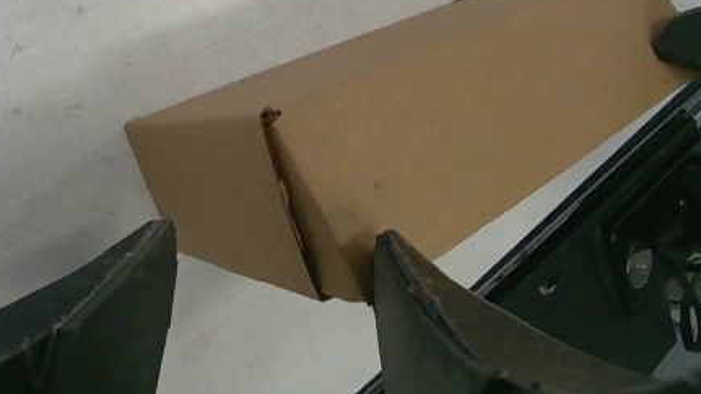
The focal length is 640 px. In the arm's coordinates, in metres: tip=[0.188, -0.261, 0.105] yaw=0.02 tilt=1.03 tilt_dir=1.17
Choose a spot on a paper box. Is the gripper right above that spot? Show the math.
Paper box: pixel (426, 137)
Going straight down, the gripper lands at: (134, 216)
Gap right in the picture ≈ 0.043 m
Gap up in the picture ≈ 0.026 m
Picture right, in the arm's axes = (cos(yaw), sin(yaw)) = (cos(0.02), sin(0.02)) = (1.000, 0.020)
Picture up, in the arm's axes = (-sin(yaw), cos(yaw)) = (-0.020, 1.000)
Move = gap right * picture right + gap up * picture up = 0.043 * (1.000, 0.020) + 0.026 * (-0.020, 1.000) = (0.042, 0.027) m
Goal = tip + move = (0.188, -0.261) + (0.042, 0.027) = (0.230, -0.234) m
Length of the move = sqrt(0.042^2 + 0.027^2) = 0.050 m
Lined up (within 0.02 m)? 0.050 >= 0.02, so no
